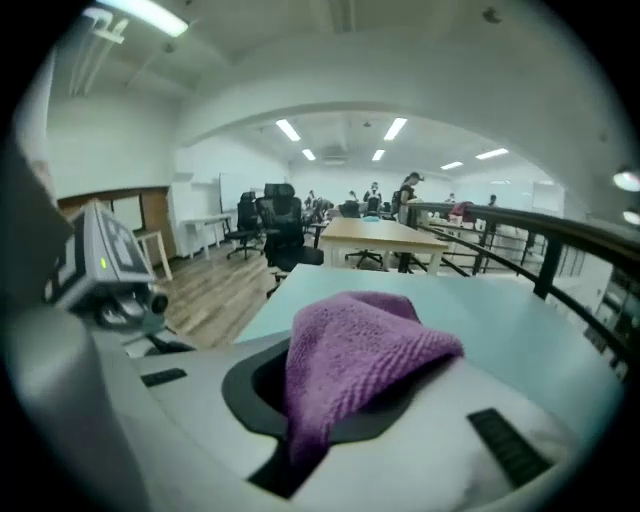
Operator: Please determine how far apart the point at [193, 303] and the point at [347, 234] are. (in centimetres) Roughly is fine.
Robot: About 174 cm, straight-line.
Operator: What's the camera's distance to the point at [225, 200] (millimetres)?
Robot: The depth is 3192 mm.
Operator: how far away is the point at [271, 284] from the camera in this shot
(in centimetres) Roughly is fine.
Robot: Close to 180 cm.
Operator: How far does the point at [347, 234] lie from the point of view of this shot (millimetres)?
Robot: Roughly 970 mm from the viewpoint.
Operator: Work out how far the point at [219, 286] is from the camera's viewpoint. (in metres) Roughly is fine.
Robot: About 1.68 m.
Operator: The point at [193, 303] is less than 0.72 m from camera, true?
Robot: Nope.
